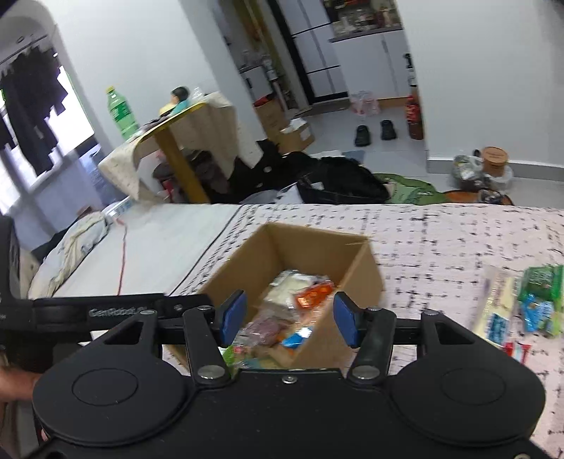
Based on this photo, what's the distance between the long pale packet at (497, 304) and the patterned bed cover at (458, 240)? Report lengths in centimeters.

Best guess: 13.0 centimeters.

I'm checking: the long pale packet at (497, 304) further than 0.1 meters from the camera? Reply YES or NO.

YES

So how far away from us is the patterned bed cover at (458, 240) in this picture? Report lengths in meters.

Close to 0.307 meters.

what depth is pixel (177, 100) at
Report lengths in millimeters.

Pixel (177, 100) sits about 746 millimeters away.

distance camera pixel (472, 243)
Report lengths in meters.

The camera is 0.293 meters from pixel (472, 243).

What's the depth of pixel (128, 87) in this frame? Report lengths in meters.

Estimated at 1.246 meters.

